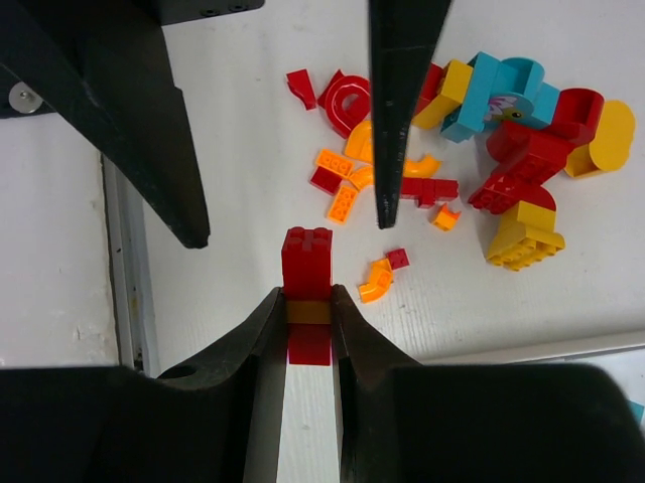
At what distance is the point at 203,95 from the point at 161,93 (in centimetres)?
26.2

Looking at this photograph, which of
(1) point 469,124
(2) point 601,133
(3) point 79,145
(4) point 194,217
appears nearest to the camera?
(4) point 194,217

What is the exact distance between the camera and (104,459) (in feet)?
0.099

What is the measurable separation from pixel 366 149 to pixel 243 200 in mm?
118

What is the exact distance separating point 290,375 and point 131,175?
0.075 m

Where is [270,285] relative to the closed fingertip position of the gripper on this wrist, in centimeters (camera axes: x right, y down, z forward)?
(-4.1, 1.6, 19.5)

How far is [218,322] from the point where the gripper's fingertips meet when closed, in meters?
0.214

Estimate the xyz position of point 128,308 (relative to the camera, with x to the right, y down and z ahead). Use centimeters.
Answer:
(-16.8, 5.5, 33.9)

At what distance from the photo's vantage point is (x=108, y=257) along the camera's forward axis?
342mm

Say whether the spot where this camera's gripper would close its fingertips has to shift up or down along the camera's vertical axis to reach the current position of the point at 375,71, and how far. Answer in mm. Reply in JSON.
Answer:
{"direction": "up", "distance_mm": 60}

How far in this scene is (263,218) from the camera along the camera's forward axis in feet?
1.151

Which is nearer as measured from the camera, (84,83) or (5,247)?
(84,83)

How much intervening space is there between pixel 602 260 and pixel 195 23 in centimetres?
43.3

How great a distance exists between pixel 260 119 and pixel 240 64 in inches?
2.22

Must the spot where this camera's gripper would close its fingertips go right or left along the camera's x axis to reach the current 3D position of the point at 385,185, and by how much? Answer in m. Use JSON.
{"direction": "right", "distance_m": 0.023}

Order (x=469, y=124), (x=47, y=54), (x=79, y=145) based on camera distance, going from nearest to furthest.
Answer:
(x=47, y=54)
(x=469, y=124)
(x=79, y=145)

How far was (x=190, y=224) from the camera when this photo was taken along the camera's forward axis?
5.17 inches

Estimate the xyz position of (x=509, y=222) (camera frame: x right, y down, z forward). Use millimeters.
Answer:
(153, -18, 328)

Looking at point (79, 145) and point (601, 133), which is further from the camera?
point (79, 145)

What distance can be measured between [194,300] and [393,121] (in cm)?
28.3

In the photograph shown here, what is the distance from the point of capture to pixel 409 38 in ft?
0.286

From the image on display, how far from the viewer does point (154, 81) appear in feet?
0.394

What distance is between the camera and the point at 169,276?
1.125 feet

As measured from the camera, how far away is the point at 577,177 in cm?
35.5

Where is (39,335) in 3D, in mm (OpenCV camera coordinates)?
(-239, 77, 330)

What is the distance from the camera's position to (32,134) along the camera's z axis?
0.350 meters

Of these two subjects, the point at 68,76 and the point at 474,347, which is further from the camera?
the point at 474,347
